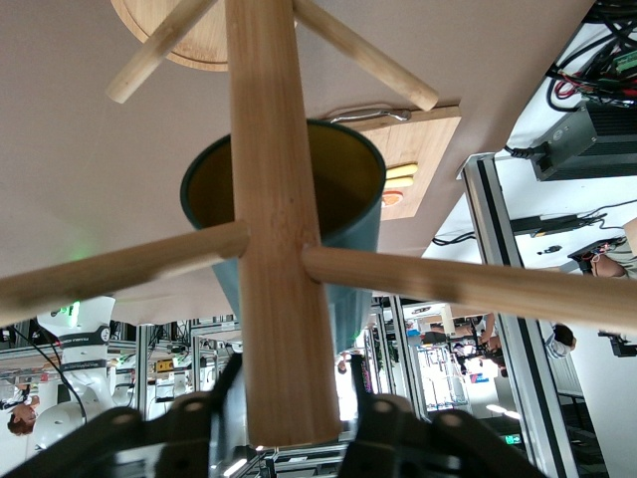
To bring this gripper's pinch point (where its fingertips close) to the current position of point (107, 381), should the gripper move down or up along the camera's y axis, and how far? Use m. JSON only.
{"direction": "down", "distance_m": 0.332}

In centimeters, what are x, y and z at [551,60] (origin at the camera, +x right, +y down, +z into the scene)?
(24.3, -19.3, 40.3)

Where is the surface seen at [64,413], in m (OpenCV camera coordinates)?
(-0.646, 0.428, 0.959)

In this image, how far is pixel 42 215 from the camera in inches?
23.49

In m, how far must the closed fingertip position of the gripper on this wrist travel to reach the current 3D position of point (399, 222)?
0.706

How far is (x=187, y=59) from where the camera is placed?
331mm

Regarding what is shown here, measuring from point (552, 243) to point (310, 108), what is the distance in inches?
43.30

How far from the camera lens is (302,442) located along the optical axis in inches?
3.33

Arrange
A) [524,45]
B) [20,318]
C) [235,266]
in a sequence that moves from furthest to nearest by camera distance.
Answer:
[524,45] → [235,266] → [20,318]

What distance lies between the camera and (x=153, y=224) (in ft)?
2.240

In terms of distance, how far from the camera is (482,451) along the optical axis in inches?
3.73

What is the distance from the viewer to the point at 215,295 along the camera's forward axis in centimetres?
131.1

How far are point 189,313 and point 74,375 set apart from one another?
0.571 meters

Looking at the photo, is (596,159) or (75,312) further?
(75,312)

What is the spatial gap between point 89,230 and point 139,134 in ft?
1.064

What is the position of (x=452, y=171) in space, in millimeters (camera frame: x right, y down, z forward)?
(213, -116, 627)

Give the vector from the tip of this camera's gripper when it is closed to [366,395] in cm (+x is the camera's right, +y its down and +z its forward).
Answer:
(2.5, -1.3, -4.0)

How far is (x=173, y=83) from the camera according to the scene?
0.370 meters

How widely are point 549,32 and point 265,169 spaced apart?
1.299 ft

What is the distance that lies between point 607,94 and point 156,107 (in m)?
0.514

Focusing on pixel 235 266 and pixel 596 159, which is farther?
pixel 596 159

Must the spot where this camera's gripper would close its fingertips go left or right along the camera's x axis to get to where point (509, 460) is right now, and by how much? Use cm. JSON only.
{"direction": "right", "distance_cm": 5.5}

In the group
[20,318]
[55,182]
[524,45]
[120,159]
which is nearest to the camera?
[20,318]

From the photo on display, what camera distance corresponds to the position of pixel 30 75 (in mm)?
340

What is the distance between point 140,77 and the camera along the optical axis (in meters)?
0.173

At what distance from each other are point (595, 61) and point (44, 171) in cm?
66.2
